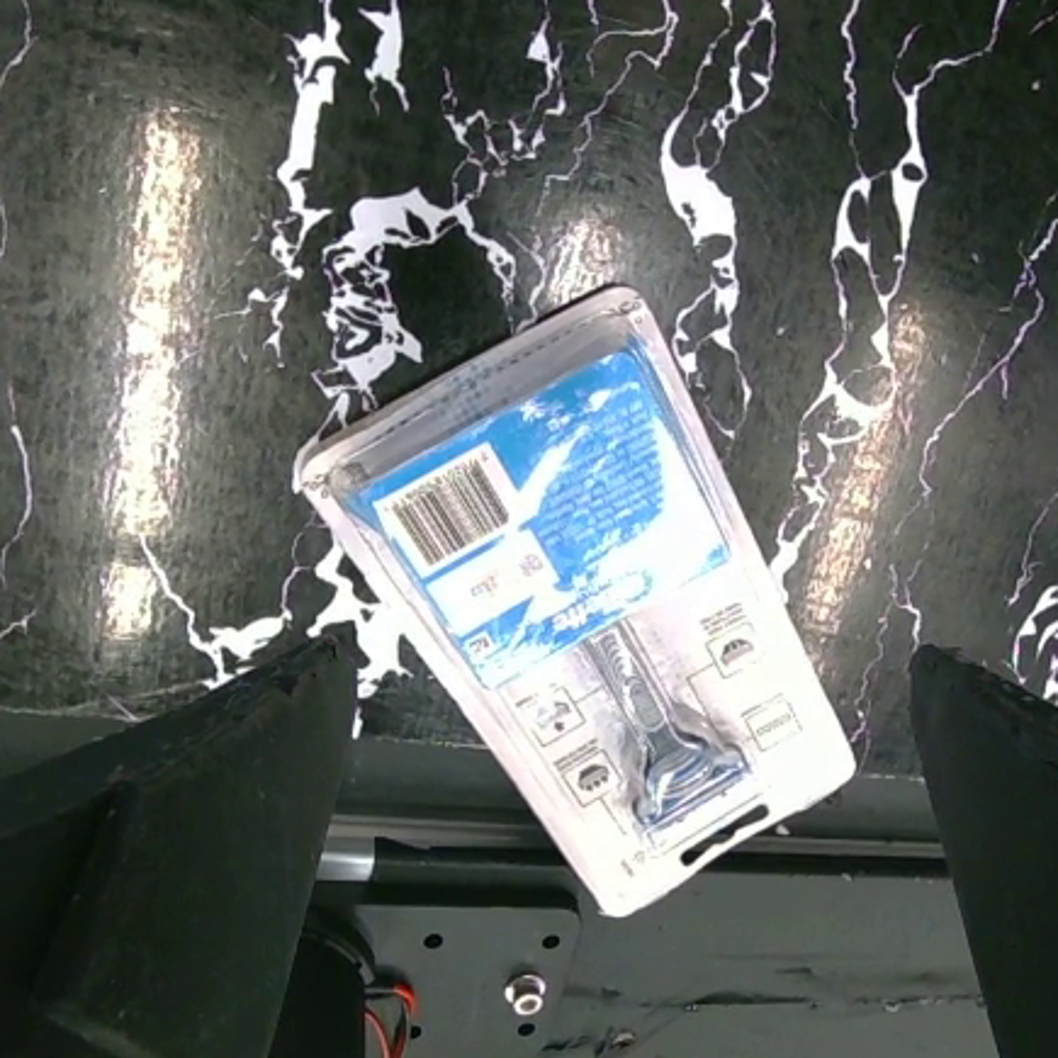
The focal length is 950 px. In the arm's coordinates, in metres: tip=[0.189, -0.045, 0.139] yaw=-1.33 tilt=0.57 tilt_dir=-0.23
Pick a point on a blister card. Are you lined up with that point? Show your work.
Blister card: at (541, 502)
Where the gripper would land: (523, 461)
Gap right in the image ≈ 0.004 m
Gap up in the image ≈ -0.011 m
Image right, in the arm's axes = (cos(yaw), sin(yaw)) = (cos(-1.33), sin(-1.33)) = (0.238, -0.971)
Image up, in the arm's axes = (-sin(yaw), cos(yaw)) = (0.971, 0.238)
Move = gap right × image right + gap up × image up = 0.004 × (0.238, -0.971) + (-0.011) × (0.971, 0.238) = (-0.010, -0.007) m
Target = tip + move = (0.189, -0.045) + (-0.010, -0.007) = (0.179, -0.052) m
Distance to move = √((-0.010)² + (-0.007)²) = 0.012 m
Lined up (within 0.02 m)? 0.012 < 0.02, so yes
